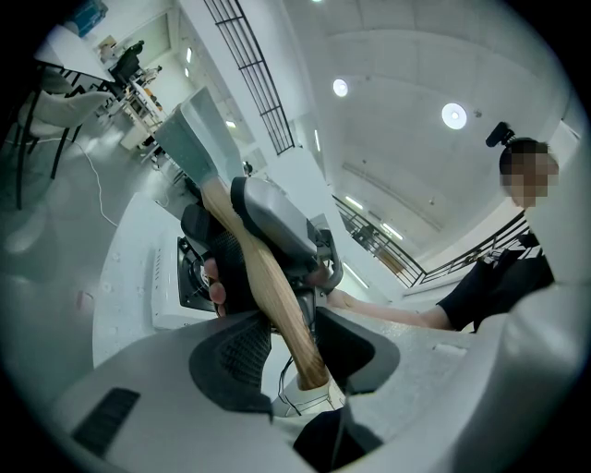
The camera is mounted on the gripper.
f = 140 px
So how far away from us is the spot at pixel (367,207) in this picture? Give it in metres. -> 7.25
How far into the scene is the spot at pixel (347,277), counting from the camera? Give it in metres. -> 4.91
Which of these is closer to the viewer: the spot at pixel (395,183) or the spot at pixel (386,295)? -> spot at pixel (386,295)
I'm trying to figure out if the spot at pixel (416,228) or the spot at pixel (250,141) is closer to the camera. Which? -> spot at pixel (250,141)
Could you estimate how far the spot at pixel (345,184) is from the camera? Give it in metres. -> 7.57
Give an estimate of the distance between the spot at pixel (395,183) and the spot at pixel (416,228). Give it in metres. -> 2.29
